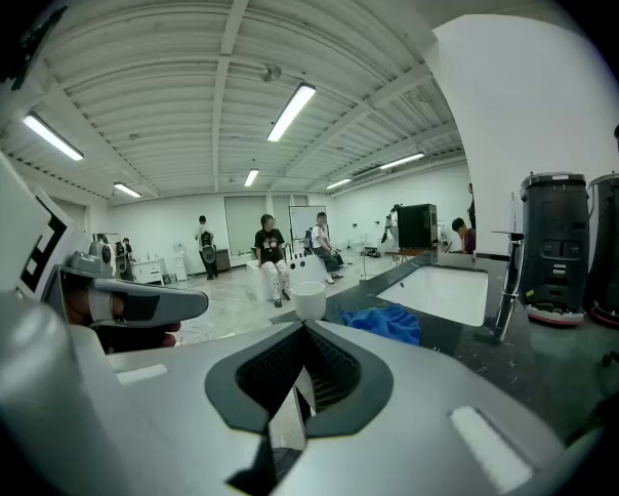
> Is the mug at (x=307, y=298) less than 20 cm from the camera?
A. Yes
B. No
B
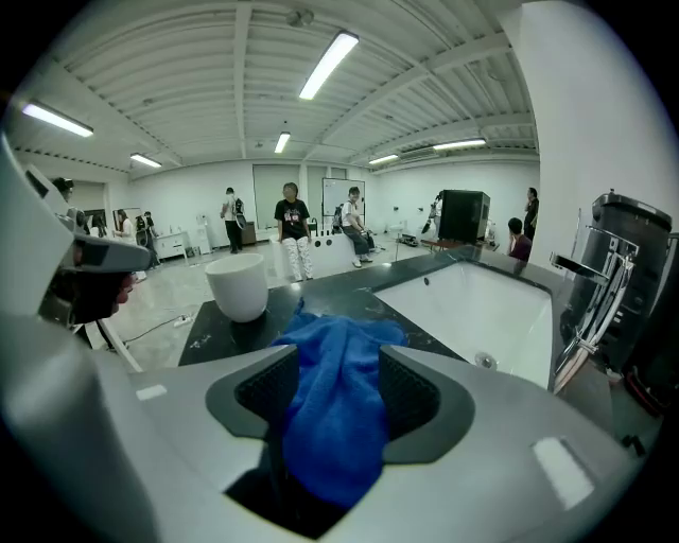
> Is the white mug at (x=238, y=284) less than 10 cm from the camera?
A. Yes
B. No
B
